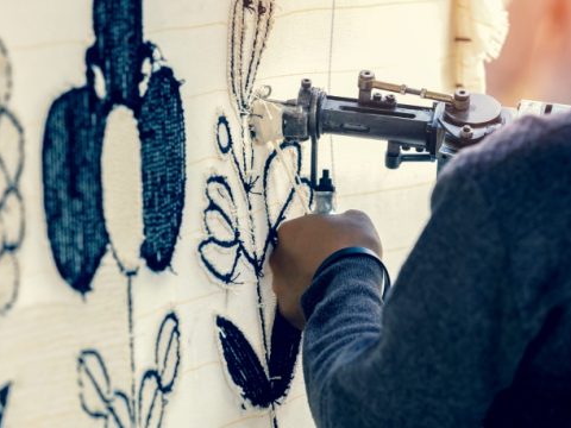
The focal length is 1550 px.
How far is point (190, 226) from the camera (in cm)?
153.5
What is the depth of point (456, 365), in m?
1.247
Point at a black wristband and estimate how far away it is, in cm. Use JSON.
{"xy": [356, 252], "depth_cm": 148.4}
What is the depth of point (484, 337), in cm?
123.6
